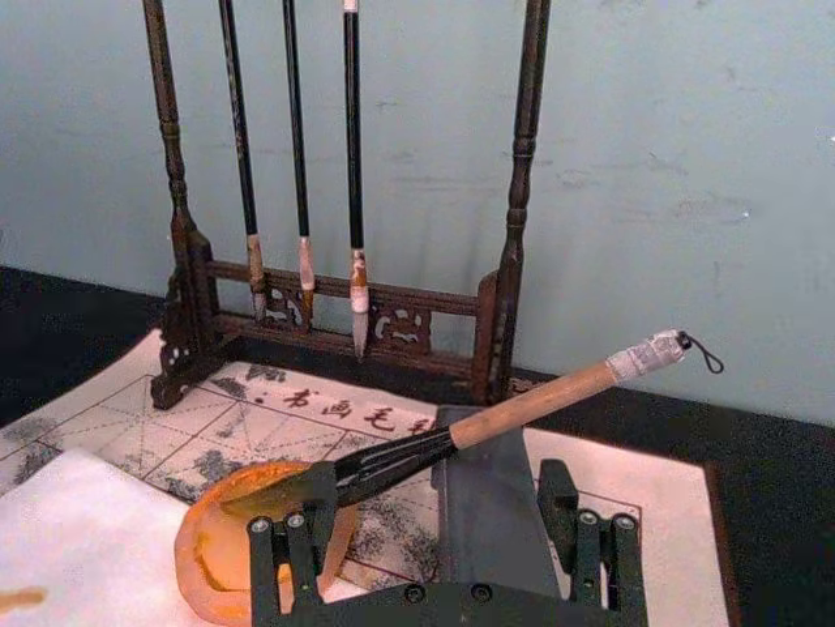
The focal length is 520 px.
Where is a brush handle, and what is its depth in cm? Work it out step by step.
Position in the image: (659, 352)
Endpoints: (451, 437), (680, 342)
Span in the image = sqrt((680 - 451)**2 + (437 - 342)**2) = 248 px
Real span ~ 11.3 cm
Depth = focal length * real span / span in the image = 520 * 11.3 / 248 = 23.7 cm
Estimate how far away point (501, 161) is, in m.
0.410
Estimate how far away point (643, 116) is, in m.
0.361
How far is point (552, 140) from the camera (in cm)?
39.0
